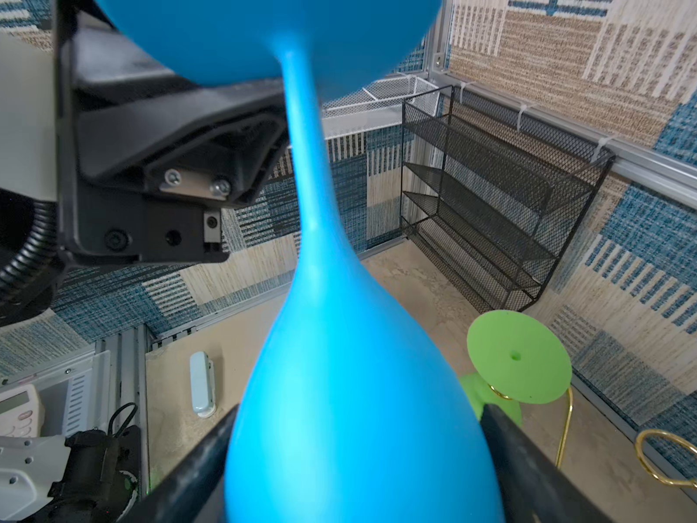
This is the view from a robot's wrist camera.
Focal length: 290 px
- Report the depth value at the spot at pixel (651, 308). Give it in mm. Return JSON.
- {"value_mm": 424}
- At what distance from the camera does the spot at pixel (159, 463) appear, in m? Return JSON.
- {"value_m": 0.500}
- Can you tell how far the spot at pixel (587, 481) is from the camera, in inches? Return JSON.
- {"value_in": 17.3}
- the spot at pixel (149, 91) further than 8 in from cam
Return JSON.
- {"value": false}
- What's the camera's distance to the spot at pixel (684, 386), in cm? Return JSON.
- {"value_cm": 41.6}
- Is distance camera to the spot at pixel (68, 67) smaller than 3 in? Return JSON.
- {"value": false}
